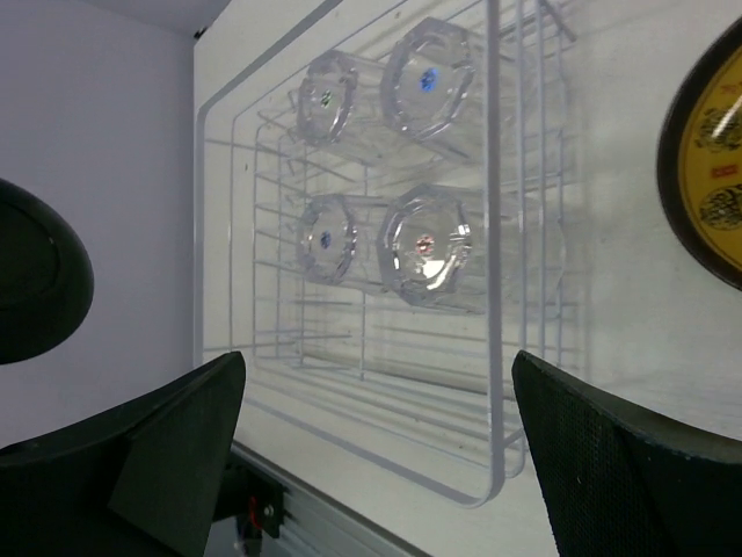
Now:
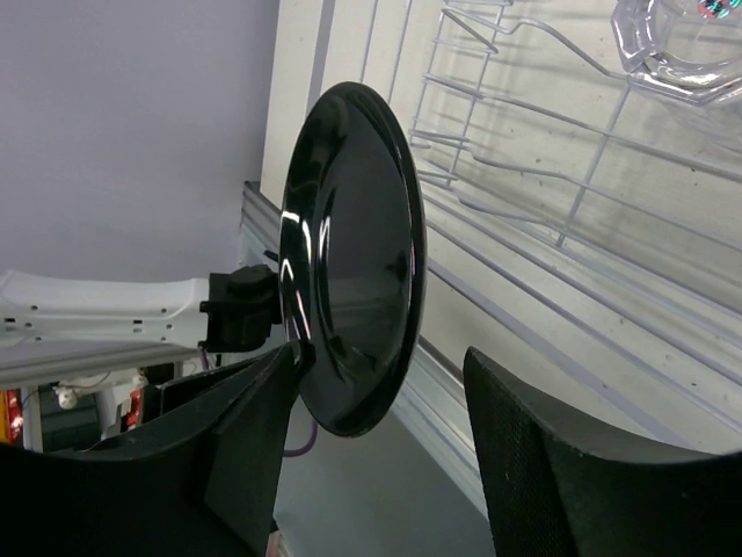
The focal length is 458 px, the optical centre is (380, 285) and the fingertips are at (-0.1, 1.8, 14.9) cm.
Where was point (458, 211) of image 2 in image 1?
[300, 377]
